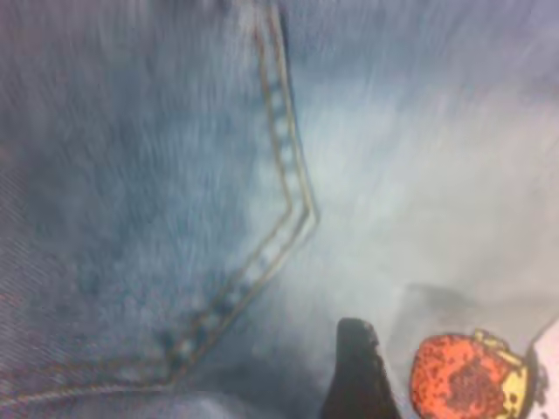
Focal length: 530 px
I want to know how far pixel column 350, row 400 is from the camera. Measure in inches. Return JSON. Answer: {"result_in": 3.5}
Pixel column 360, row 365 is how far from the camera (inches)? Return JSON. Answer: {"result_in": 3.9}
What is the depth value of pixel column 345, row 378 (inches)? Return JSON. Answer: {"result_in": 3.8}
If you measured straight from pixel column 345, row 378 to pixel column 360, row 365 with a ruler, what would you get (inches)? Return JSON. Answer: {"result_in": 0.2}
